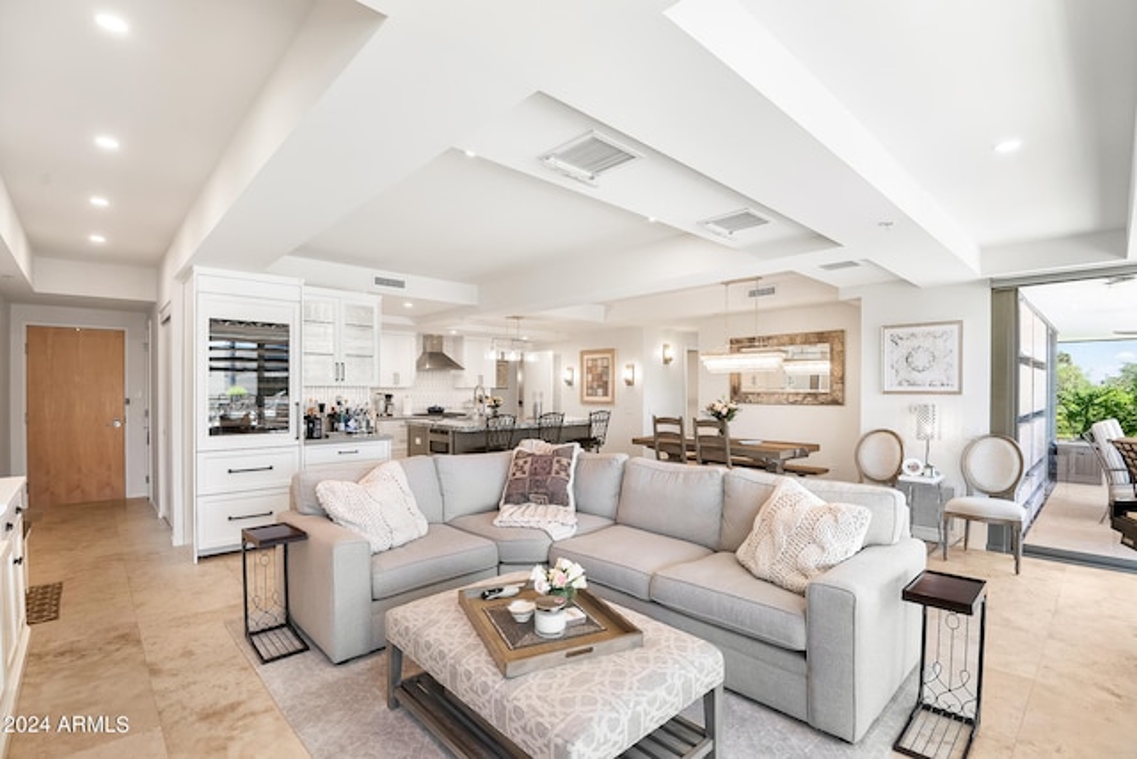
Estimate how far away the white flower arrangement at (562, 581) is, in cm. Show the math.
Edges: (529, 579), (587, 579)
True size ≈ 21.9 cm
Apparent size = 587 - 529 = 58 px
Focal length ≈ 560 px
Distance = focal length * true size / apparent size = 560 * 21.9 / 58 = 211.4 cm
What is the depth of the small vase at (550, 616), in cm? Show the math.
Edges: (550, 595), (550, 638)
True size ≈ 15.5 cm
Apparent size = 638 - 595 = 43 px
Distance = focal length * true size / apparent size = 560 * 15.5 / 43 = 201.9 cm
